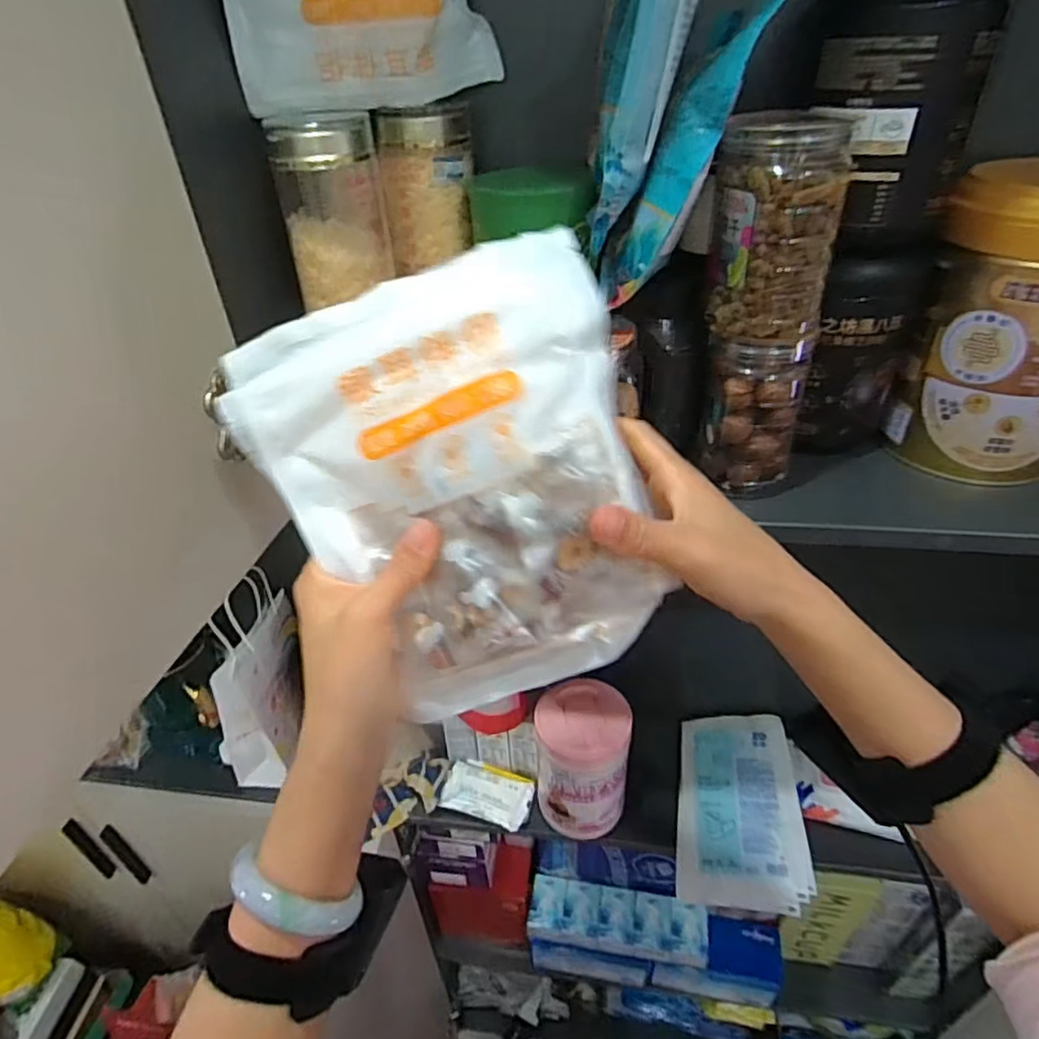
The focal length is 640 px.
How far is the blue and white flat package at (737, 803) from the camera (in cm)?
74.3
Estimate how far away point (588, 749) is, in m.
0.671
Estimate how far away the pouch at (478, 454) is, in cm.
31.6
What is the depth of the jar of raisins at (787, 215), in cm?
40.1
